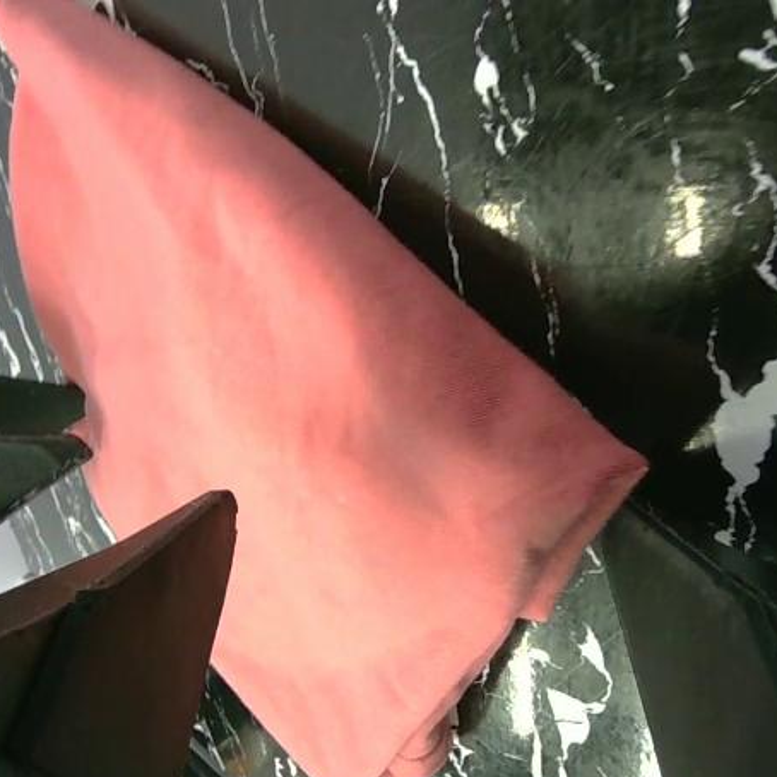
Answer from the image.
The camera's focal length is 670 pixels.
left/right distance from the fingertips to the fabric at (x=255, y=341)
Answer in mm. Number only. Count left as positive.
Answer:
+44
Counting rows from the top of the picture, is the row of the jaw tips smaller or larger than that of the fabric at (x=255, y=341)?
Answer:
larger
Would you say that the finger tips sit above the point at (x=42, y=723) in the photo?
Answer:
yes
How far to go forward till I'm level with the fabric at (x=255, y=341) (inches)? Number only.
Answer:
2.1
